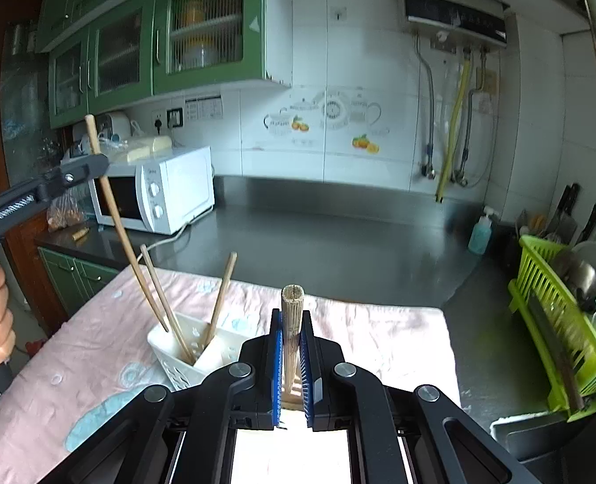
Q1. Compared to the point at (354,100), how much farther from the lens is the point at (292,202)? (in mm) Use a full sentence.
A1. Depth-wise, the point at (292,202) exceeds the point at (354,100) by 204 millimeters.

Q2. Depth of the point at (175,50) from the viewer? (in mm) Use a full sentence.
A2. The range from the camera to the point at (175,50) is 620 millimeters.

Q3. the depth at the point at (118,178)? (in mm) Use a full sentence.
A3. Seen from the camera, the point at (118,178) lies at a depth of 779 millimeters.

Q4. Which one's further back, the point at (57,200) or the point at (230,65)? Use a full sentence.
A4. Comparing the point at (230,65) and the point at (57,200), the more distant object is the point at (57,200).

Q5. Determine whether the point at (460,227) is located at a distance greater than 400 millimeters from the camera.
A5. Yep

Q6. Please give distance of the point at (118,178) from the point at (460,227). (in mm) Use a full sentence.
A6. The direct distance between the point at (118,178) and the point at (460,227) works out to 1287 millimeters.

